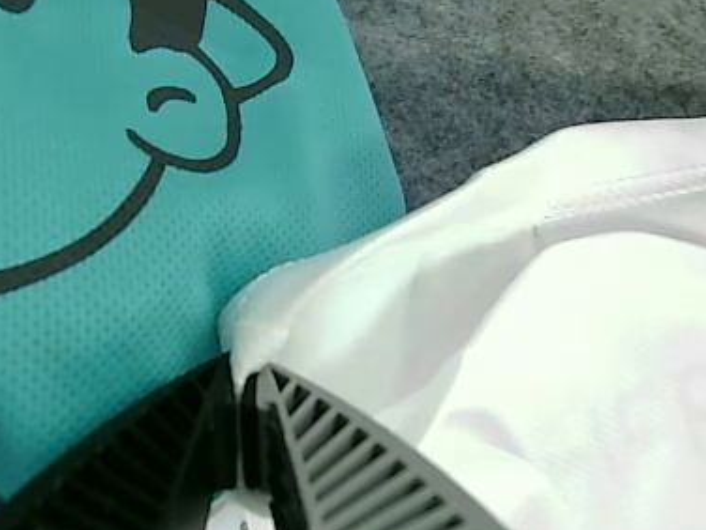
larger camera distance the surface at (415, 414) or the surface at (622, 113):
The surface at (622, 113).
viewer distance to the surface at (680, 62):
20.2 cm.
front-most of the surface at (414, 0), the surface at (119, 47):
The surface at (119, 47).
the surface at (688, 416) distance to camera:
16.8 cm.
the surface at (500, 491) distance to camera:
15.3 cm.
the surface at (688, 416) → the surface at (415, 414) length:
5.6 cm.
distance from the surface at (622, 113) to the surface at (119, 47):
11.8 cm.
